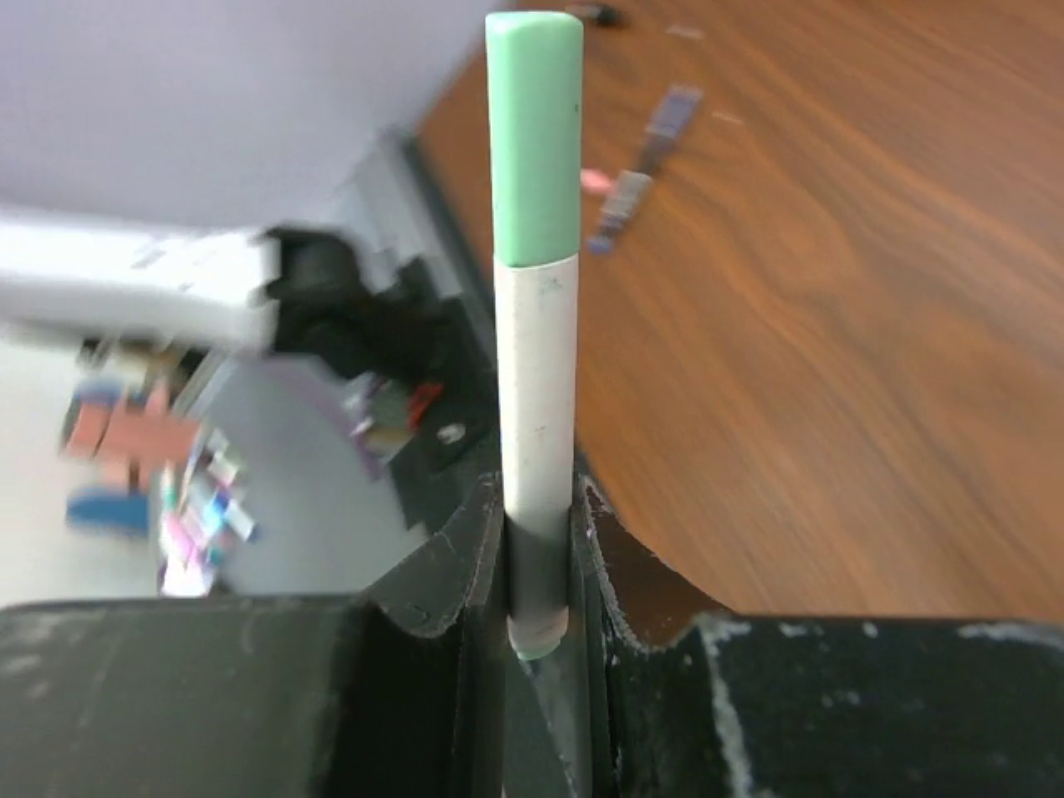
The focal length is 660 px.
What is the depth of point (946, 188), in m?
0.303
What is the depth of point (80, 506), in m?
2.084
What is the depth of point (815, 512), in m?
0.310
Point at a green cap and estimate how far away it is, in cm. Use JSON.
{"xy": [534, 45], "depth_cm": 7.9}
